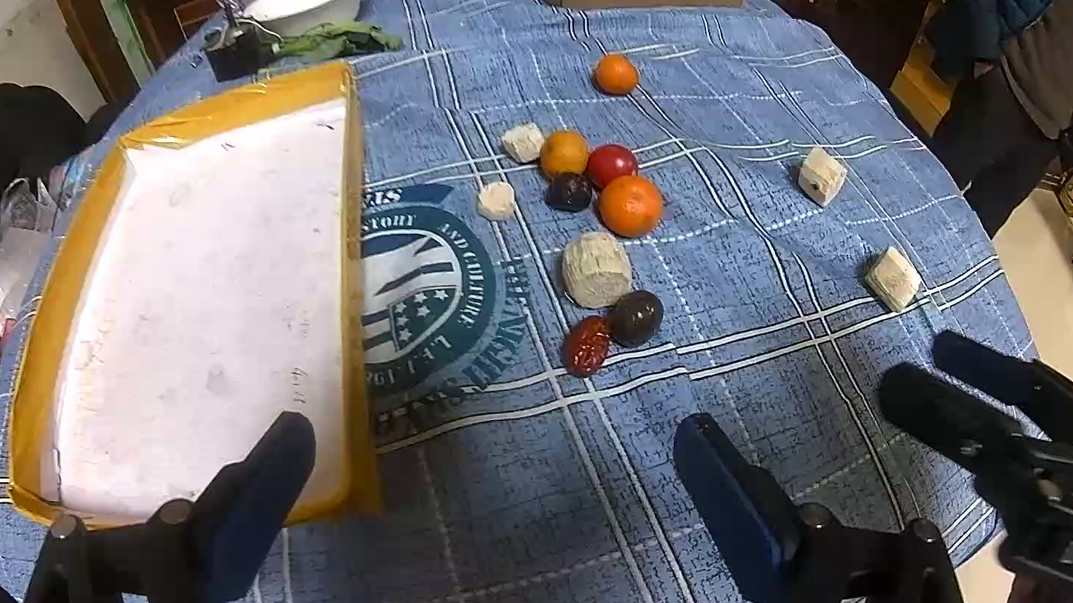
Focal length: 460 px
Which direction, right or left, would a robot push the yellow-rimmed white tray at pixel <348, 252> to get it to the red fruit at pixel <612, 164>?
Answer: right
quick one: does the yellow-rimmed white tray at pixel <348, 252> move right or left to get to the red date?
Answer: right
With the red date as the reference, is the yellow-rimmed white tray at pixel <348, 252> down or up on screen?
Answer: up
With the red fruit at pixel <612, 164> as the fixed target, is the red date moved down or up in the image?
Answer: up
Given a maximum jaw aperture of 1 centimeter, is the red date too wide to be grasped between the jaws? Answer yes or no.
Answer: yes
